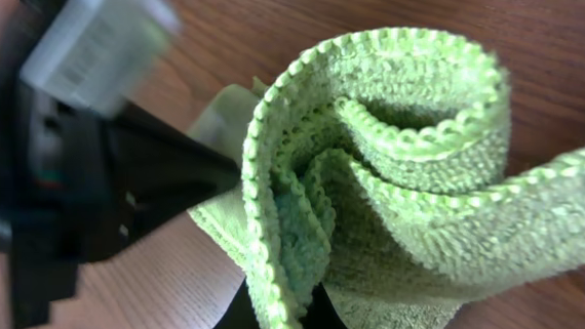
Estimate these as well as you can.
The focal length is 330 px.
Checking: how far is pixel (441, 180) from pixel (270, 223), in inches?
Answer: 1.6 inches
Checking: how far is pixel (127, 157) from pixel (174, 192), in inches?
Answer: 1.5 inches
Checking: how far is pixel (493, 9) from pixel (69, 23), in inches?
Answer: 8.1 inches
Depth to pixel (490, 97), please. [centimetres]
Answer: 7.0 centimetres
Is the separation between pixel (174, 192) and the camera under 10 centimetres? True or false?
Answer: false
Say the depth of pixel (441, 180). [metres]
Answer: 0.076 metres
